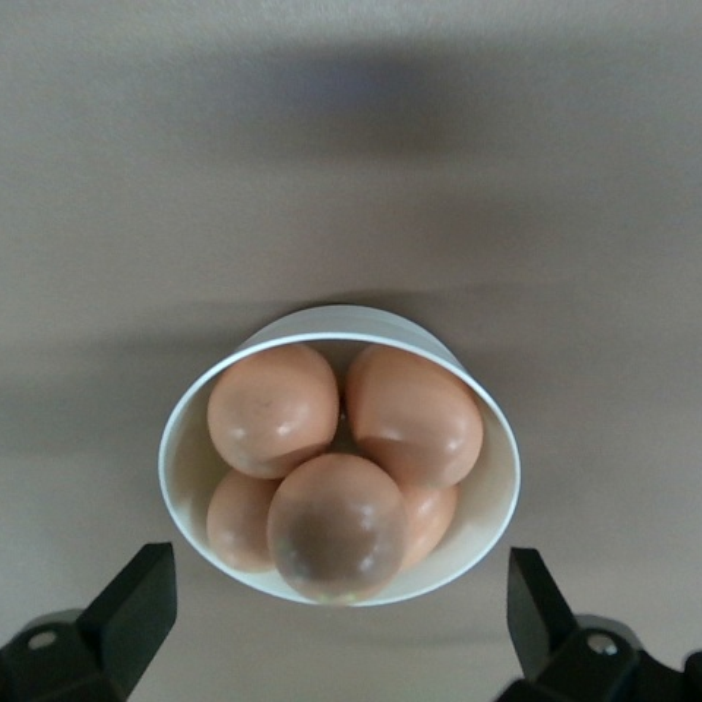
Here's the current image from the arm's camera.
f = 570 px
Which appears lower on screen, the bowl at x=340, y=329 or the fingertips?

The fingertips

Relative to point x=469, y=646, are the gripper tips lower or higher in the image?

Higher

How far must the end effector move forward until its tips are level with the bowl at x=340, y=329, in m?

Around 0.012 m

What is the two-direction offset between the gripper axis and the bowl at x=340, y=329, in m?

0.002 m left / 0.066 m up

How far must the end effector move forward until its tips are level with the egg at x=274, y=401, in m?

Around 0.012 m

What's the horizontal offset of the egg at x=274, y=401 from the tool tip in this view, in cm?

2.2 cm left

